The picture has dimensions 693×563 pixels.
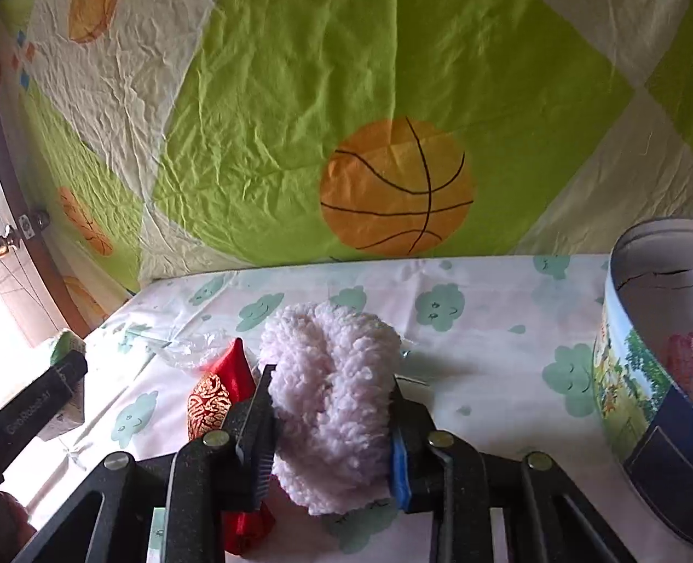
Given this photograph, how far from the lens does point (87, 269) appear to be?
603 mm

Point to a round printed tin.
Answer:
[672, 437]

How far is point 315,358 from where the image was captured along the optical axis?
10.9cm

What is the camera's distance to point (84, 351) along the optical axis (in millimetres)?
180

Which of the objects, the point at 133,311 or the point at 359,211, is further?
the point at 133,311

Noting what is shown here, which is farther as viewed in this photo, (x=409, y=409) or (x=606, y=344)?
(x=606, y=344)

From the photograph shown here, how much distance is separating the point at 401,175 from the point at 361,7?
6.04 inches

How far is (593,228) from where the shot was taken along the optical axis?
275 mm

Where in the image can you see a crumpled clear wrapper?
(196, 346)

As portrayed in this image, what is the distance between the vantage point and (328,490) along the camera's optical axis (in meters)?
0.091

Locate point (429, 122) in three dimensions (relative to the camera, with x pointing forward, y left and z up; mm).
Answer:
(248, -69, 129)

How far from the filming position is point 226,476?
0.068 metres

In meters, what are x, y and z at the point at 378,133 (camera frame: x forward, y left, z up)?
(0.265, -0.028, 0.125)

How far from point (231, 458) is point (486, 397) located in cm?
17.0

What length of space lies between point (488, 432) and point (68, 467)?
33.9 centimetres

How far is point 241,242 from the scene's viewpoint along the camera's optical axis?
1.283ft

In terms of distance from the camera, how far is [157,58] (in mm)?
263

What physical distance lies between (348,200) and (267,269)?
0.536ft

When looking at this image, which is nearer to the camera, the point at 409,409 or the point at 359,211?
the point at 409,409
